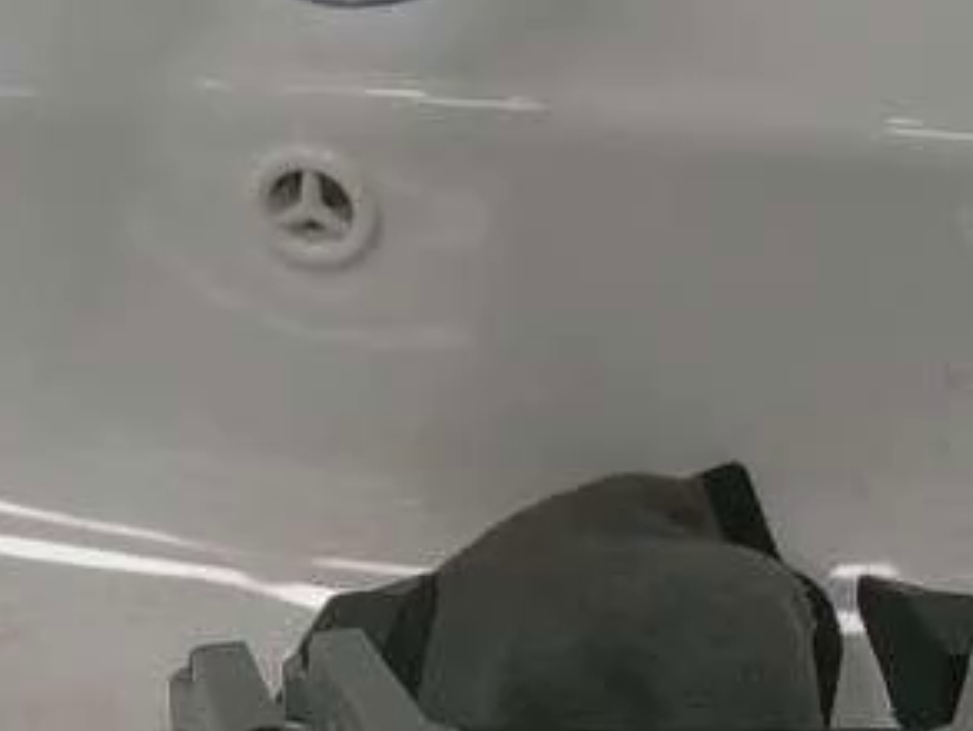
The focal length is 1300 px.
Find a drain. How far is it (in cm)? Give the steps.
Pixel: (313, 194)
Edge pixels: (300, 148), (333, 266)
Apparent span = √((333 - 300)² + (266 - 148)²) = 123 px
Real span ≈ 2.6 cm
Depth = focal length × real span / apparent span = 1300 × 2.6 / 123 = 27.5 cm
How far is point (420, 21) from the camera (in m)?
0.284
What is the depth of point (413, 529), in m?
0.306
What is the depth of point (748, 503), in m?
0.291
